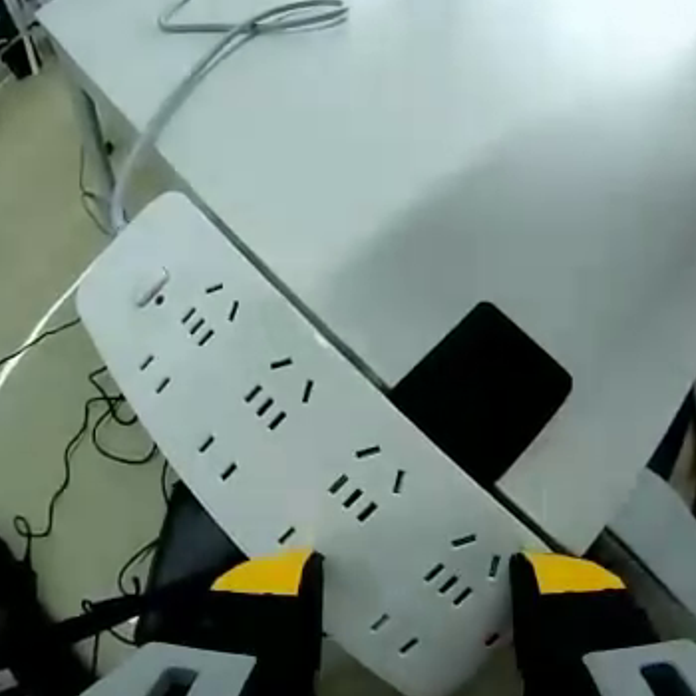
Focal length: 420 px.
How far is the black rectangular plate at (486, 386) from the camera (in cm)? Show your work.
Actual size ≈ 5.1 cm
Edges: (434, 346), (534, 438)
Apparent size = √((534 − 434)² + (438 − 346)²) = 136 px
Distance from the camera = focal length × actual size ÷ apparent size = 420 × 5.1 ÷ 136 = 15.8 cm
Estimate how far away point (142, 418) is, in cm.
13.5
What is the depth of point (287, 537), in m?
0.126
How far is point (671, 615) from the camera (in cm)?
22.7
